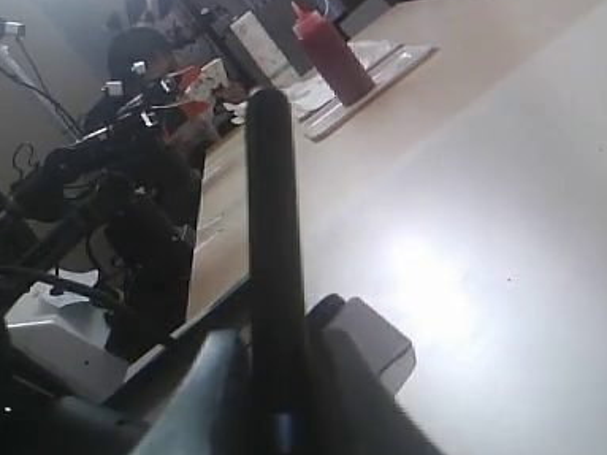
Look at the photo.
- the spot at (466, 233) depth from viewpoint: 625 mm
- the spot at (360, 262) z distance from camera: 734 mm
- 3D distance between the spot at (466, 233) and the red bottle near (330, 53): 832 mm
